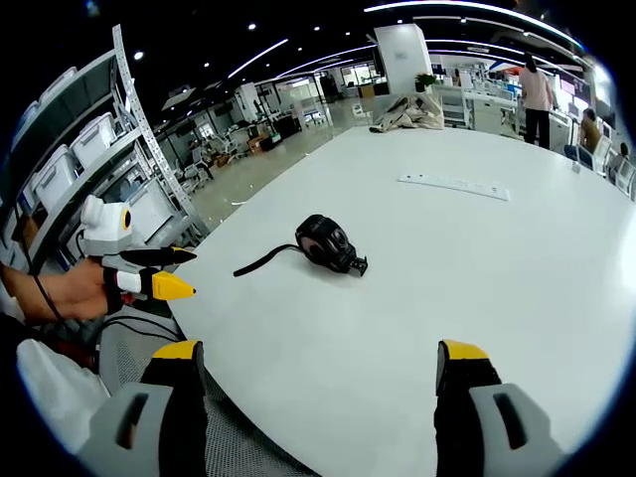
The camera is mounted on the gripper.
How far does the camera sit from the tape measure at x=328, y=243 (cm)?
30.4 cm.

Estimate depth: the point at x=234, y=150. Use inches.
178.0 in.

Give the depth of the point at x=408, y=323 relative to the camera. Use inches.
9.7 in.

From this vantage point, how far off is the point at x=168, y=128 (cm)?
392.4 cm.

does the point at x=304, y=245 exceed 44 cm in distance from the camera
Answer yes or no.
No.

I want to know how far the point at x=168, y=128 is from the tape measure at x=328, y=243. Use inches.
251.6 in.

